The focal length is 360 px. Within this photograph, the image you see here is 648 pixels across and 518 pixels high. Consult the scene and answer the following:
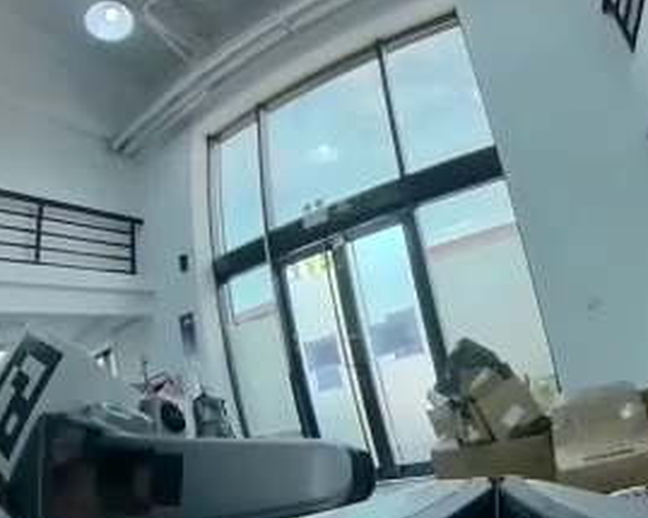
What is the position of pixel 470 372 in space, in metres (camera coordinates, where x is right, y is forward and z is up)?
(0.904, 2.152, -0.737)

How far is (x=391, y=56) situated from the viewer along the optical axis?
12.069 feet

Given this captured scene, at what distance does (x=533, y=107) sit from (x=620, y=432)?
2506 mm

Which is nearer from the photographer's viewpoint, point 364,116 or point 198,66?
point 364,116

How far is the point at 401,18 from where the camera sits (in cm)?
345.2

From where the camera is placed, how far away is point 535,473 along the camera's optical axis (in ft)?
5.250

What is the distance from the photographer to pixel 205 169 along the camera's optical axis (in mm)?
4999

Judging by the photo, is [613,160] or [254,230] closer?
[613,160]

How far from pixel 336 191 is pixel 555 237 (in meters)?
2.195

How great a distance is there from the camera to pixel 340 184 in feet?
12.327

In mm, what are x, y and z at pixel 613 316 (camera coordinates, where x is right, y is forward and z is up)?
(1919, 1915, -374)

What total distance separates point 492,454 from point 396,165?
2.612m

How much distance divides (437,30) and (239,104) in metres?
2.458

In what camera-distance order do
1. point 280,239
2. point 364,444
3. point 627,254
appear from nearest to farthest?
point 627,254
point 364,444
point 280,239

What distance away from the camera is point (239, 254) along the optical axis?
4474 mm

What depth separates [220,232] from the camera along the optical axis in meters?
4.771

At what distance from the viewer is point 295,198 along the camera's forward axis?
4.110 metres

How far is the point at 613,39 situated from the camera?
7.011 feet

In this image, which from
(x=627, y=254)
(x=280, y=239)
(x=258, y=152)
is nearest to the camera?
(x=627, y=254)

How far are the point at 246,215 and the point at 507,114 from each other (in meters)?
3.046

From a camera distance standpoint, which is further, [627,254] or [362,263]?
[362,263]

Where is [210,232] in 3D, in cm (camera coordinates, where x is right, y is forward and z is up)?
(-137.5, 478.2, 32.3)

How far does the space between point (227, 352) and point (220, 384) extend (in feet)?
1.212
